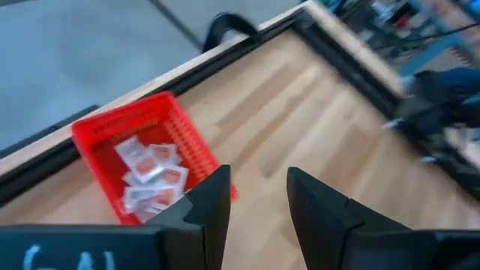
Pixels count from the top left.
Input: Figure out the distance from the fingertips to the packets at x=150, y=174.
Output: 208 millimeters
